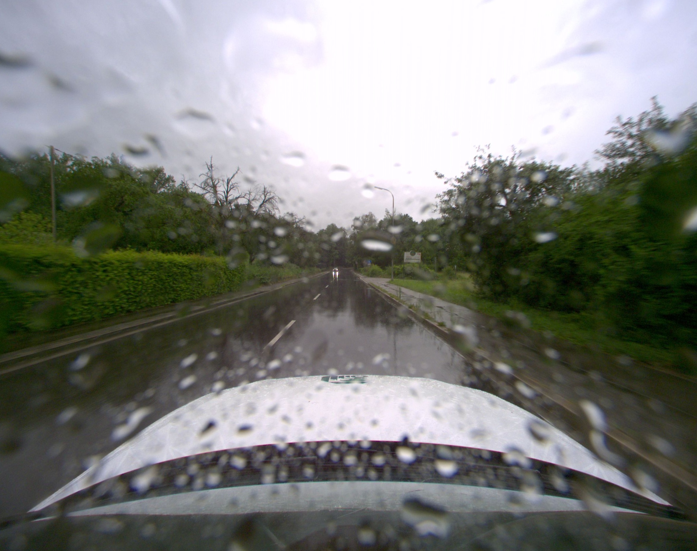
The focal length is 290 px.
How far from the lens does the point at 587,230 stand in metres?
6.18

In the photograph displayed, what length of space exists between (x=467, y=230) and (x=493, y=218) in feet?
3.53

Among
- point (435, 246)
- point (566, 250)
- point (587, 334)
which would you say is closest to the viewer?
point (587, 334)

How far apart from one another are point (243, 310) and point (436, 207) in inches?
567

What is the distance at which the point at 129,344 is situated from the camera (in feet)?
30.3

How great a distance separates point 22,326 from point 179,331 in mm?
5859

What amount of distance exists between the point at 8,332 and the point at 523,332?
10.9m

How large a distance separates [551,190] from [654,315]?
238 inches

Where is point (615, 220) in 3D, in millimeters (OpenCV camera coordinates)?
(5168, -1057, 5671)

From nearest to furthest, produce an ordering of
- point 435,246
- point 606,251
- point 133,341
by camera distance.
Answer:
point 606,251 → point 133,341 → point 435,246

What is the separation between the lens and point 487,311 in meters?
8.44

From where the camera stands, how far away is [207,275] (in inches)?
568

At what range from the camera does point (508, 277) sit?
10.5 meters

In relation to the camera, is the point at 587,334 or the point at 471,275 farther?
the point at 471,275

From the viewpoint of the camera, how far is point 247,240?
35.0 meters

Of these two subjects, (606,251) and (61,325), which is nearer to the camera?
(606,251)

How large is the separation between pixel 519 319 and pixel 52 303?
1136 centimetres

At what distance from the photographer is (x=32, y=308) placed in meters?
6.41

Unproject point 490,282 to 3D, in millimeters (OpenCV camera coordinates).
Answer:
(5271, 242, 10870)

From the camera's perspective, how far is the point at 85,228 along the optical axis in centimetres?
2341

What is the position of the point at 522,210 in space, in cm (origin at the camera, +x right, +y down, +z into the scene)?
(618, -229, 1032)

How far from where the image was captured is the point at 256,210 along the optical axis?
29.9 m

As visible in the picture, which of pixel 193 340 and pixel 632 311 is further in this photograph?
pixel 193 340
